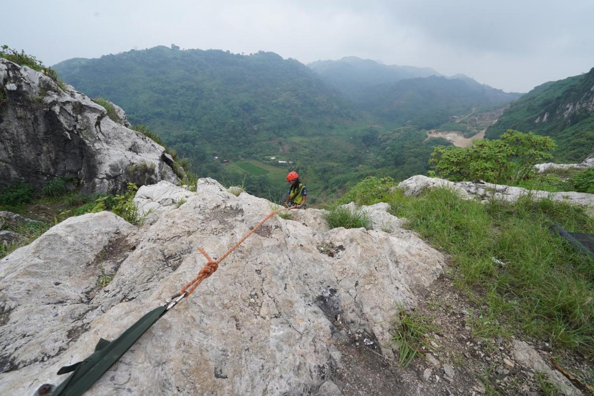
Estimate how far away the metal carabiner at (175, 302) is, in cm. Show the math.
Opposite edges: (166, 308), (187, 292)
Physical size ≈ 22.5 cm
Size in pixels = √((187 − 166)² + (308 − 292)²) = 26 px
Focal length ≈ 240 px
Distance from the camera = focal length × physical size / size in pixels = 240 × 22.5 / 26 = 207.7 cm
